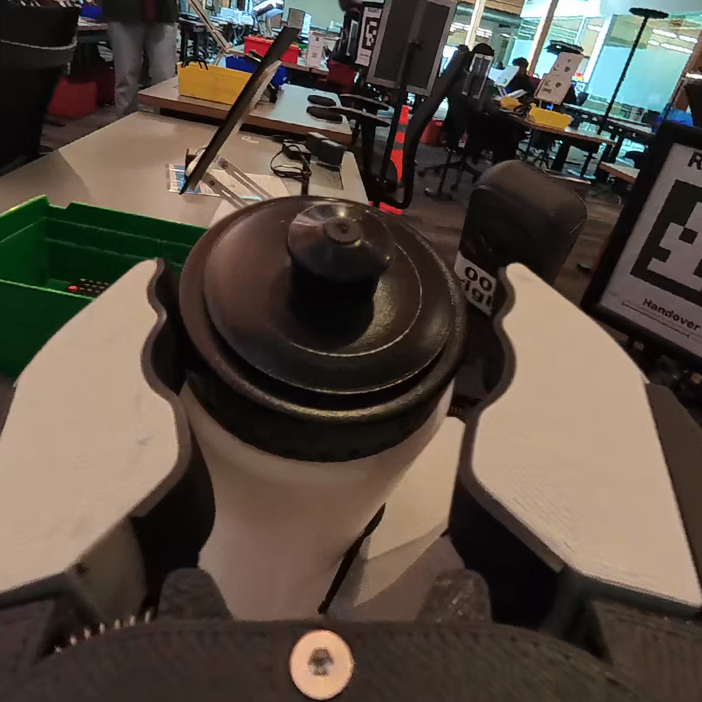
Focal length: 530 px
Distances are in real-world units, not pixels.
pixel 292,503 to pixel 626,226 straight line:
82.1 cm
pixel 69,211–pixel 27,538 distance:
63.0 cm
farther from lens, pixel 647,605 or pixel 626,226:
Pixel 626,226
